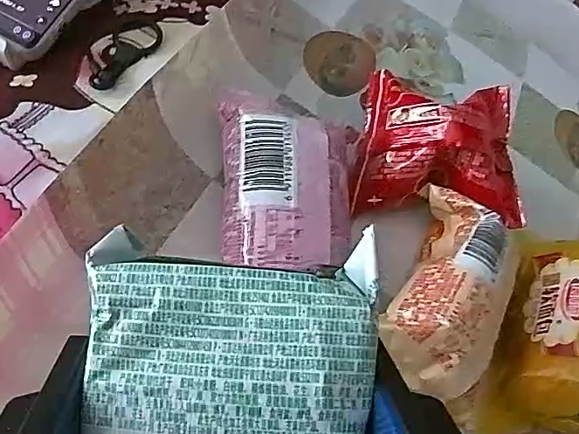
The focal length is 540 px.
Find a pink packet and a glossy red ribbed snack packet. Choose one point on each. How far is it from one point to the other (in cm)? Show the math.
Pink packet: at (282, 164), depth ≈ 19.7 cm
Glossy red ribbed snack packet: at (418, 141), depth ≈ 21.5 cm
Offset in the image plane ≈ 6.2 cm
Depth offset = 21.5 − 19.7 = 1.8 cm
Straight-line distance = √(offset in the image plane² + depth offset²) = √(6.2² + 1.8²) = 6.5 cm
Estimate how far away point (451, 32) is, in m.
0.320
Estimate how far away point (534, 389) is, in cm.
18.1
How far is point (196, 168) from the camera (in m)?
0.227
